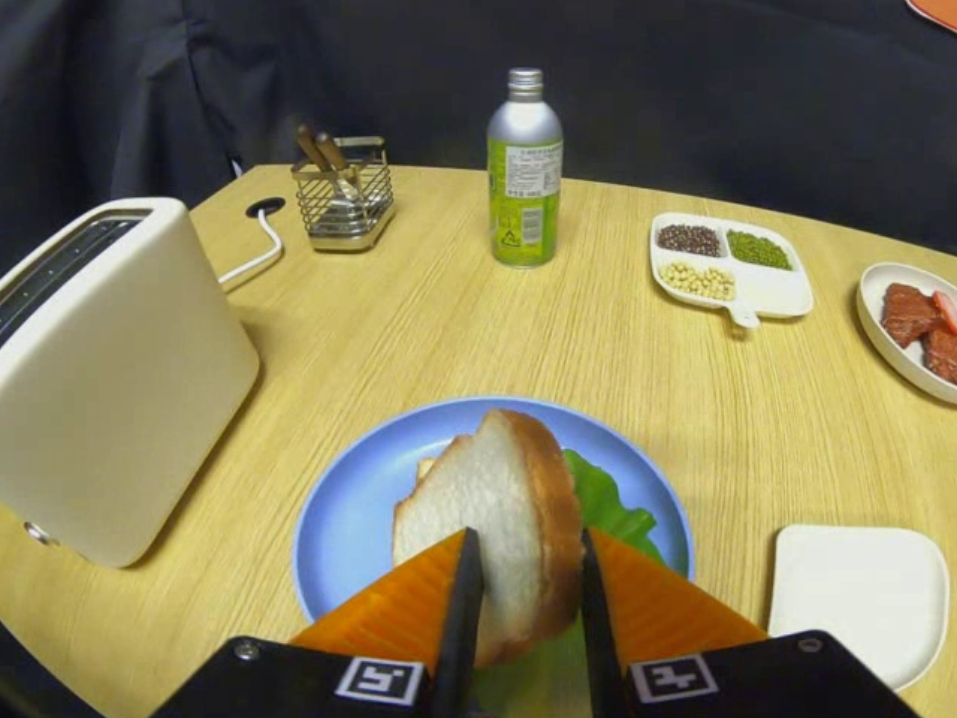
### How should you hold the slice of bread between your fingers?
Gently, without squashing it.

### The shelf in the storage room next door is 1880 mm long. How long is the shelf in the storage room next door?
1880 mm

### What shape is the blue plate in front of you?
The blue plate is round.

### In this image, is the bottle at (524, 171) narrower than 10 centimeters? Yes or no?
yes

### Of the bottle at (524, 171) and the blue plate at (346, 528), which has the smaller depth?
the blue plate

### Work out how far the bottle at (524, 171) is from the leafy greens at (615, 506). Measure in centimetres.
29.6 centimeters

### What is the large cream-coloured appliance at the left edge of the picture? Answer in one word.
Toaster

